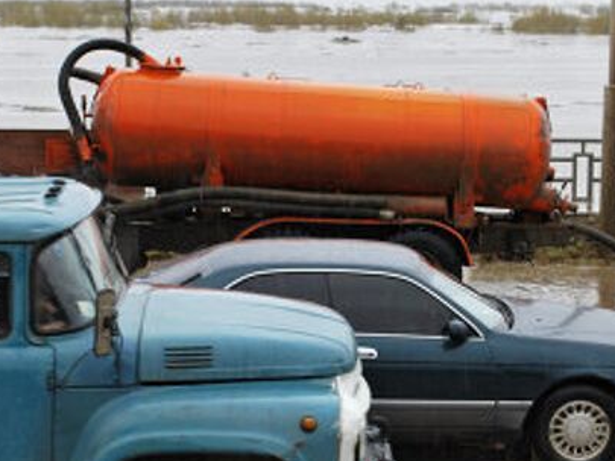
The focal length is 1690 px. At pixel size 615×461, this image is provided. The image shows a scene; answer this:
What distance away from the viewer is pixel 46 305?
7347mm

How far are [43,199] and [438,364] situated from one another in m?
3.73

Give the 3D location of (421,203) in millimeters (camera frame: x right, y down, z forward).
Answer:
(1160, -272, 17183)

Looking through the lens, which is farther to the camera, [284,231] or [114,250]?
[284,231]

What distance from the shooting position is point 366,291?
11.0 m

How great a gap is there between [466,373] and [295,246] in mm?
1610

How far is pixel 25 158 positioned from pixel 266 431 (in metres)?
12.3

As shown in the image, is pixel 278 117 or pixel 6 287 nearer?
pixel 6 287

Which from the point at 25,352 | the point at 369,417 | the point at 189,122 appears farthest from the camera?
the point at 189,122

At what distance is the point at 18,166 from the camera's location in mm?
19076

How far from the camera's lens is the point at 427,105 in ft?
56.1

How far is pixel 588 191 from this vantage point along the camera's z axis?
2370cm

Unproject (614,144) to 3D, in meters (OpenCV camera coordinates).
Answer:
(3.69, -1.04, 20.20)

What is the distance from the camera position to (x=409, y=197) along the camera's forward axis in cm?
1724

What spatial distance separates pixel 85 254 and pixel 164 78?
31.3 feet

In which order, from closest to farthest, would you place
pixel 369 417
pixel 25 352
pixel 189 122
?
pixel 25 352 < pixel 369 417 < pixel 189 122

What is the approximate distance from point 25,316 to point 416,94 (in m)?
10.4

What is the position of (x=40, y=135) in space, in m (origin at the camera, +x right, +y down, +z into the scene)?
(-2.96, -1.05, 18.95)

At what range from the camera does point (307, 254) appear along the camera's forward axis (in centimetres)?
1136

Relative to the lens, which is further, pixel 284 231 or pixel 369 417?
pixel 284 231

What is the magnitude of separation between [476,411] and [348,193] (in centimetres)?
664

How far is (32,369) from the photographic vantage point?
7290 mm

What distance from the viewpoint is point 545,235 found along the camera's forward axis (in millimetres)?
18079
